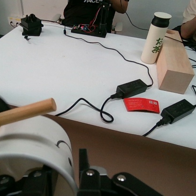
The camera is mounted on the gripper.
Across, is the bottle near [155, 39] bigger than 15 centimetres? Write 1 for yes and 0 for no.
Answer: 0
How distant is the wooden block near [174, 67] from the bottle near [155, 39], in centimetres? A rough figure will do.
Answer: about 17 centimetres
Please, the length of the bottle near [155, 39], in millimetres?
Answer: about 221 millimetres
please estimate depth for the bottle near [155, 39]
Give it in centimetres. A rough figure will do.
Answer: about 77 centimetres
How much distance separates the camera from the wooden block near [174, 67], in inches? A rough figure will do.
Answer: about 26 inches
